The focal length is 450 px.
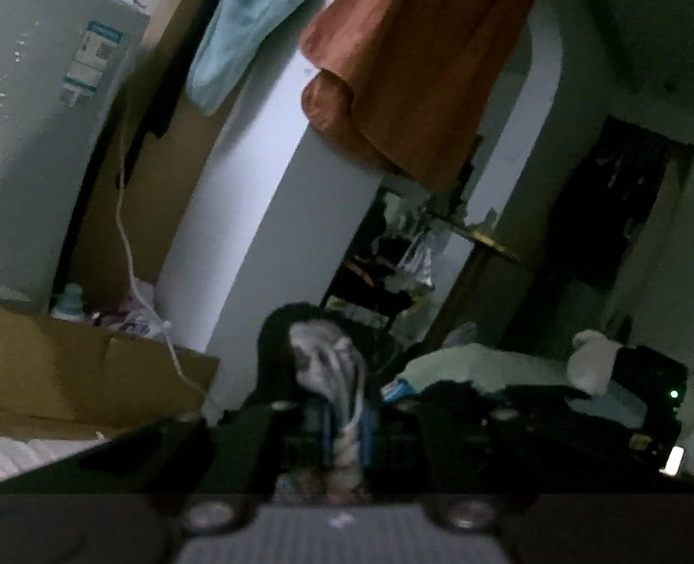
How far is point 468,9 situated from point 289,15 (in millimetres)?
395

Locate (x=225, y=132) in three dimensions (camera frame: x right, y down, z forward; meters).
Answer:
(-0.276, -0.341, 0.946)

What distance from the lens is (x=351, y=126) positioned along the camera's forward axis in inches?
29.28

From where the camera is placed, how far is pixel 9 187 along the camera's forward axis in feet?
1.849

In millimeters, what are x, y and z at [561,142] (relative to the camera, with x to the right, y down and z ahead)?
(1198, -775, 2185)

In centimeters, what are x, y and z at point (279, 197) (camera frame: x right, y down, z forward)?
(-12.0, -15.1, 77.6)

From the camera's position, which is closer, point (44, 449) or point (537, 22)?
point (44, 449)

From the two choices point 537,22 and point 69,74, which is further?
point 537,22

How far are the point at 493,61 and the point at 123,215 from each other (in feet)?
2.908

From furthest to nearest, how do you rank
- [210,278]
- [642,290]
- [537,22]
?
[642,290] → [537,22] → [210,278]

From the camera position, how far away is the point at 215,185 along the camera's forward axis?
3.030 feet

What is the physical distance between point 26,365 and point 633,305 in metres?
2.701

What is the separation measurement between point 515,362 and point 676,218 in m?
2.096

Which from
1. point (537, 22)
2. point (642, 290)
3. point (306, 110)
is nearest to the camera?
point (306, 110)

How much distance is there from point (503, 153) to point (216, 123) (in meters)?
1.688

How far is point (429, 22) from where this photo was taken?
73.2 centimetres

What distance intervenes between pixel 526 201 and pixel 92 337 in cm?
213.2

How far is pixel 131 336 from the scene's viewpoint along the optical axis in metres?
0.755

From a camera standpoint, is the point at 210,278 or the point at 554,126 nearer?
the point at 210,278

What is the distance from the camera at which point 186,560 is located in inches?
1.92

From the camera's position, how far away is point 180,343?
0.915 metres

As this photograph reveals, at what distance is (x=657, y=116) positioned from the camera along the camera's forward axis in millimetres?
2211

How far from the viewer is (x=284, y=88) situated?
816 millimetres
